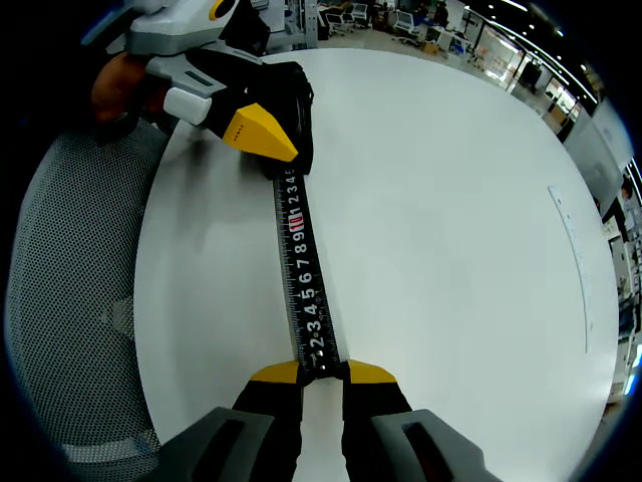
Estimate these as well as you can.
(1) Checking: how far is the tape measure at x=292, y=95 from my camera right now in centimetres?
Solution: 11.4 cm
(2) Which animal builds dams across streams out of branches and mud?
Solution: The beaver builds dams out of branches and mud.
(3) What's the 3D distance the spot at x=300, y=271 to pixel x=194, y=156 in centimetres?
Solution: 18.3 cm
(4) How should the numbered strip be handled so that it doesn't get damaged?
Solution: Pull it out and let it back in slowly, without creasing or twisting it.
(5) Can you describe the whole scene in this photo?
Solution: A gripper with yellow-tipped fingers is at the bottom of the view, holding the end of a black strip with white numbers over a white table. A grey and black device with a yellow part is at the other end of the strip. An office with chairs and bright ceiling lights can be seen in the background.
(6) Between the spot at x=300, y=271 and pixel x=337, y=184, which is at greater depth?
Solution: Pixel x=337, y=184
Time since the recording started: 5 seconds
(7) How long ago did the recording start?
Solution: 5 seconds ago
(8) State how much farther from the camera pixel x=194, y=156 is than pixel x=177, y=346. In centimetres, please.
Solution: 5.9 cm
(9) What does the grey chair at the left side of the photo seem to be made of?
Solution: Woven mesh fabric
